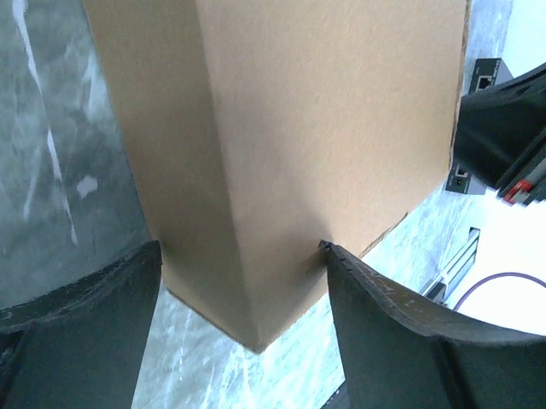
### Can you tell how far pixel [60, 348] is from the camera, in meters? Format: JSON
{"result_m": 0.072}

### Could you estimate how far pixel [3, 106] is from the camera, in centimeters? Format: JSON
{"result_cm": 10.7}

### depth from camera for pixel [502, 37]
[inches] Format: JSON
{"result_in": 20.0}

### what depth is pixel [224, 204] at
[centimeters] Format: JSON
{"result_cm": 11.1}

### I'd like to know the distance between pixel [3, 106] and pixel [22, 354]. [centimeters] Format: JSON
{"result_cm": 8.2}

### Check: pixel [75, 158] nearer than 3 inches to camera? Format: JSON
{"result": false}

